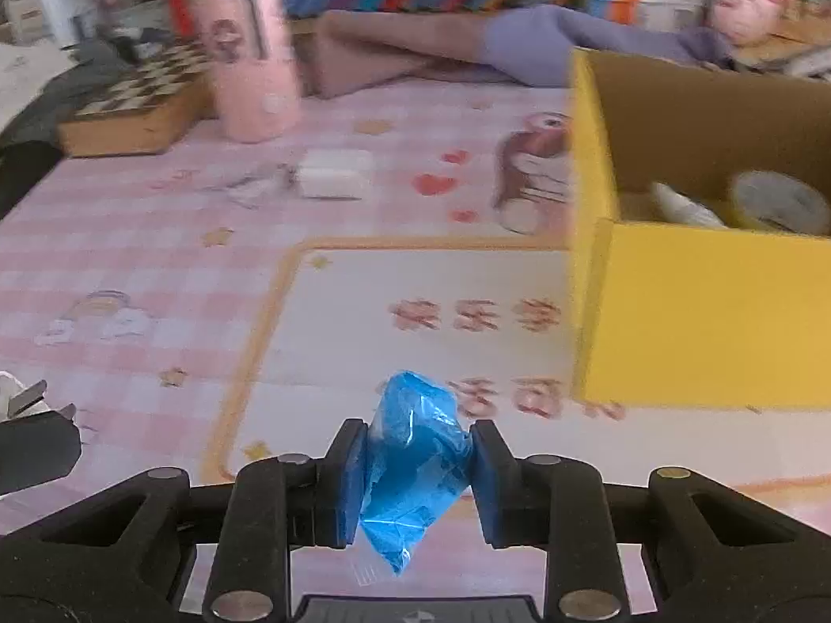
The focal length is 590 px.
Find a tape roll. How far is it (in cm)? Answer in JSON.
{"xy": [783, 198], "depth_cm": 39.0}
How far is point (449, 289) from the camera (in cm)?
38.2
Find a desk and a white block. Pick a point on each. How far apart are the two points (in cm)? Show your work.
Desk: pixel (134, 258), depth ≈ 44.1 cm
White block: pixel (332, 174), depth ≈ 45.8 cm
Gap in the image plane ≈ 17.5 cm
Depth gap = 45.8 − 44.1 = 1.7 cm
Distance = √(gap in the image plane² + depth gap²) = √(17.5² + 1.7²) = 17.6 cm
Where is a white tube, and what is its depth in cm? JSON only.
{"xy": [684, 207], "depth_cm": 38.0}
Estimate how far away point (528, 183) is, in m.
0.472
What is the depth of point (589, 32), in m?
0.615
